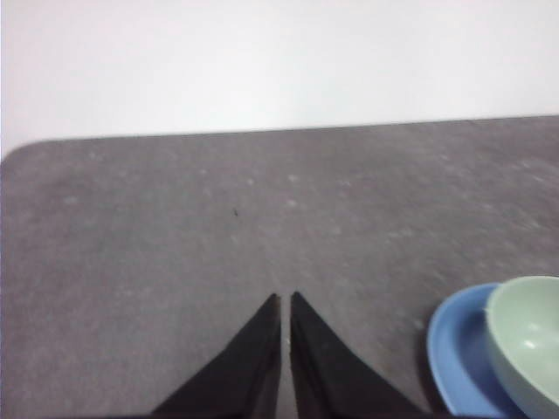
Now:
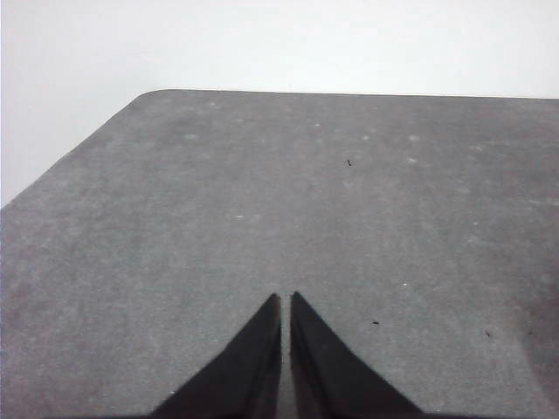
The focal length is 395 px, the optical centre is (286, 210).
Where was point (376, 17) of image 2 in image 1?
[247, 61]
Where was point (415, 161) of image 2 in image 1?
[294, 204]
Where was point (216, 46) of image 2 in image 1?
[89, 95]
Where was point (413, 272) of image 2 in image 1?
hidden
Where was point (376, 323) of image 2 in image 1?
hidden
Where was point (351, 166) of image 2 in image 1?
[238, 216]
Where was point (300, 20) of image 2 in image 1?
[174, 67]
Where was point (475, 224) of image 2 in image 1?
[345, 265]
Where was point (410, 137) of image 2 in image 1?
[290, 177]
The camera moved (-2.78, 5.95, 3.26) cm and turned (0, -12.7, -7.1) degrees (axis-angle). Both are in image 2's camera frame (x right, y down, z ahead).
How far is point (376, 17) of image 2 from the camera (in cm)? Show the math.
Same point in image 1: (247, 61)
Lens distortion: small
Without the rotation = (247, 61) rotated by (0, 12.7, 7.1) degrees = (354, 62)
Parallax in y = 62 − 17 = 45 px
Pixels from centre = 62 − 210 = -148 px
Depth = (focal length × move down − pixels from centre × move ahead) ÷ parallax = (395 × 5.95 − (-148) × 3.26) ÷ 45 = (2350.25 − (-482.48)) ÷ 45 = 2832.73 ÷ 45 = 62.9 cm
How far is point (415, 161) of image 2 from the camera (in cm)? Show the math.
Same point in image 1: (294, 204)
Lens distortion: small
Without the rotation = (294, 204) rotated by (0, 12.7, 7.1) degrees = (384, 210)
Parallax in y = 210 − 161 = 49 px
Pixels from centre = 210 − 210 = 0 px
Depth = (focal length × move down − pixels from centre × move ahead) ÷ parallax = (395 × 5.95 − 0 × 3.26) ÷ 49 = (2350.25 − 0) ÷ 49 = 2350.25 ÷ 49 = 48.0 cm
